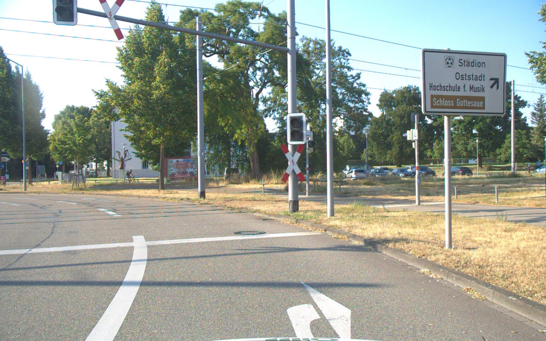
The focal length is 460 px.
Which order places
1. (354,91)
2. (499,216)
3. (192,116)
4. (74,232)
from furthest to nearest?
(354,91), (192,116), (499,216), (74,232)

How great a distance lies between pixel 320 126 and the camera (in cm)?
3986

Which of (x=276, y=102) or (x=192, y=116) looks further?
(x=276, y=102)

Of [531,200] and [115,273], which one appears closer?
[115,273]

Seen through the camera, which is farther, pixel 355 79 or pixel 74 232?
pixel 355 79

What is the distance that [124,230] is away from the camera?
1192cm

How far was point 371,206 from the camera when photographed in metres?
17.8

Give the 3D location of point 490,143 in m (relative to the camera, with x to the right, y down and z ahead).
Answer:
(35.33, -3.84, 75.96)

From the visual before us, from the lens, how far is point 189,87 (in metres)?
27.3

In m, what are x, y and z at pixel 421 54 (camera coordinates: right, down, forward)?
(2.51, -1.89, 8.04)

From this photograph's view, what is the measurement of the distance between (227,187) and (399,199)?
1565 centimetres

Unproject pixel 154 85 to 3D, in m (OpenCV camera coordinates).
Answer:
(-6.86, -4.39, 25.71)

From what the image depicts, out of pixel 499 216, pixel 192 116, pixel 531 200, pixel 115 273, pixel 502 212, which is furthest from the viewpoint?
pixel 192 116

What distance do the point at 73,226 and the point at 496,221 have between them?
11239mm

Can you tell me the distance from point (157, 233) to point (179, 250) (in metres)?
2.62

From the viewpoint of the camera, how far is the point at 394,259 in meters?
7.85

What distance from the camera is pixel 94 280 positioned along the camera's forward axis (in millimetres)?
6473

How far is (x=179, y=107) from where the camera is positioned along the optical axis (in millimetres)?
27063

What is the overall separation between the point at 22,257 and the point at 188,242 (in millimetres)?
3096

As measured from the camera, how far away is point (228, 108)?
31.4 metres

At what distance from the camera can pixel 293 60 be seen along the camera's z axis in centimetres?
1542

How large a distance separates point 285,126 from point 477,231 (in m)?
32.6

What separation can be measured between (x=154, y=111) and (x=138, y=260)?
20.1 m
